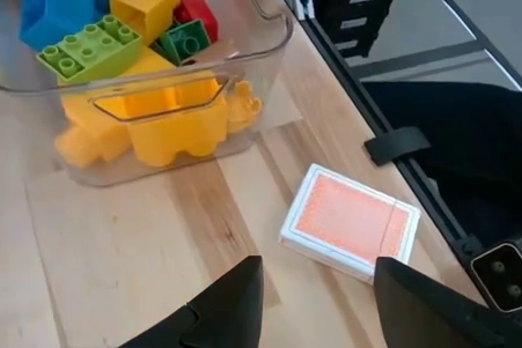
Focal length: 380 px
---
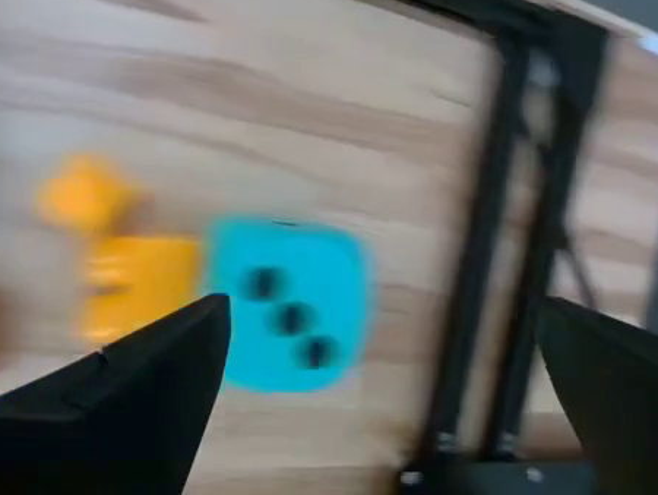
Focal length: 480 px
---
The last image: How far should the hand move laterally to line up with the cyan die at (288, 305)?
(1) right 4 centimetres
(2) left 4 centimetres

(2) left 4 centimetres

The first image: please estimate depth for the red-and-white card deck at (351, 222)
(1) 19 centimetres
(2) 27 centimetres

(2) 27 centimetres

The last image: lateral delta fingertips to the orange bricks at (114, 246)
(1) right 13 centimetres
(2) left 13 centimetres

(2) left 13 centimetres

